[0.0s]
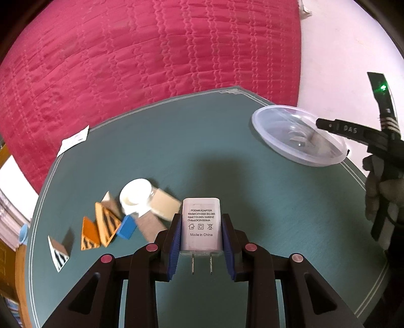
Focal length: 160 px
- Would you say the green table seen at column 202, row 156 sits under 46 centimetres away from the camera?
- Yes.
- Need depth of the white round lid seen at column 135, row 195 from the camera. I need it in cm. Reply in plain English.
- Close to 20.1 centimetres.
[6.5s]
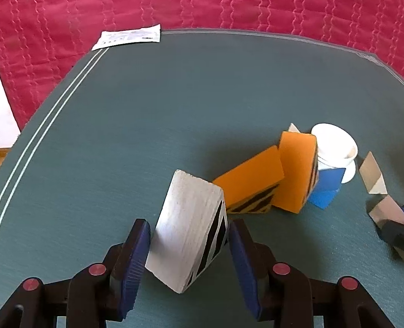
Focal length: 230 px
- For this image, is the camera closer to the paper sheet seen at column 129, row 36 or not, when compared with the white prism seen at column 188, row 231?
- No.
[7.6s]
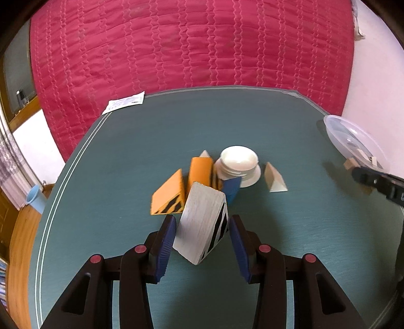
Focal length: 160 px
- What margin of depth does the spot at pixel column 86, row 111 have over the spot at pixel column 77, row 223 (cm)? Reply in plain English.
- Close to 36.5 centimetres.
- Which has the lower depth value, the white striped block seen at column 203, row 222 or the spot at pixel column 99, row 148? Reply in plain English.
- The white striped block seen at column 203, row 222 is in front.
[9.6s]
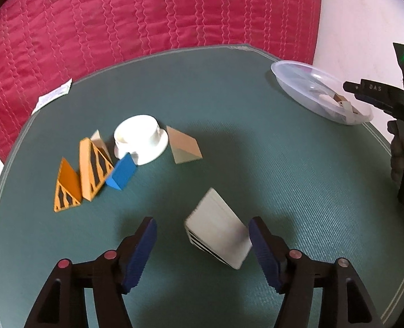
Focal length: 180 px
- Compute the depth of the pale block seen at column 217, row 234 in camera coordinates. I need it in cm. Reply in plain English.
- 10.2 centimetres.
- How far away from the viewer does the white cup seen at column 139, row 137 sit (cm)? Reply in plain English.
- Roughly 17.0 centimetres.
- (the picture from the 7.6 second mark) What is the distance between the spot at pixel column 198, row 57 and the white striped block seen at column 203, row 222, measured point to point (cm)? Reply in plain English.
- Close to 58.7 centimetres.
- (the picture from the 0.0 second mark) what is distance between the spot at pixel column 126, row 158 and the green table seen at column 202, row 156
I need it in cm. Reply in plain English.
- About 16.1 centimetres, straight-line.
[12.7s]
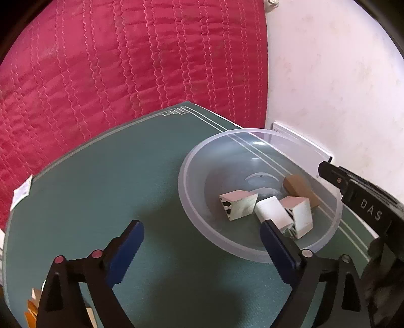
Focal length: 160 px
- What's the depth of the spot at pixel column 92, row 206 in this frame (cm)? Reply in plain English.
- It's about 20.5 centimetres away.
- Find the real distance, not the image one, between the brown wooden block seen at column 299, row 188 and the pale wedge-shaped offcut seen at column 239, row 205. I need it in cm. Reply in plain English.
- It's about 9.5 centimetres.
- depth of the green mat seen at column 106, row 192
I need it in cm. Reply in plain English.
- 22.7 centimetres from the camera.
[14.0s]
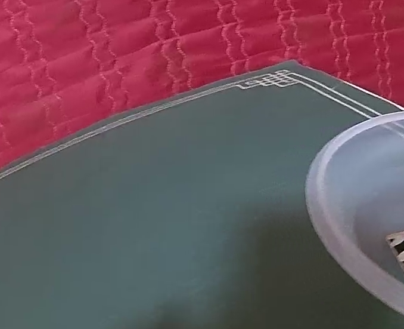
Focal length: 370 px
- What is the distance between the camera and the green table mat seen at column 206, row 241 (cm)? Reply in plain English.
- Roughly 24.6 centimetres.
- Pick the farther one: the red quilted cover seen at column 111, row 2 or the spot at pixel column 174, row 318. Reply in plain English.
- That's the red quilted cover seen at column 111, row 2.
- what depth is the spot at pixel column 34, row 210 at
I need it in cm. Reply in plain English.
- I'd say 35.0 centimetres.
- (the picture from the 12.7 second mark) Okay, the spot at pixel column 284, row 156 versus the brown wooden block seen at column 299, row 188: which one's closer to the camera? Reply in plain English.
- the brown wooden block seen at column 299, row 188
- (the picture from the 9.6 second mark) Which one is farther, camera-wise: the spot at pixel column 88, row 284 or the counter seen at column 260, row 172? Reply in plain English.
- the counter seen at column 260, row 172
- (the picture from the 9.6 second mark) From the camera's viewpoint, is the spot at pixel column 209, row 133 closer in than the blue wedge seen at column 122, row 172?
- No.
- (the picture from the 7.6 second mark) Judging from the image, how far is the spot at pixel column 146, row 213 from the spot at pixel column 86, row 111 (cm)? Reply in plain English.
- The distance is about 62.9 centimetres.
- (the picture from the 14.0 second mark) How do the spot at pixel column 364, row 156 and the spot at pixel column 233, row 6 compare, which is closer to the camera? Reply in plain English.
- The spot at pixel column 364, row 156, I think.
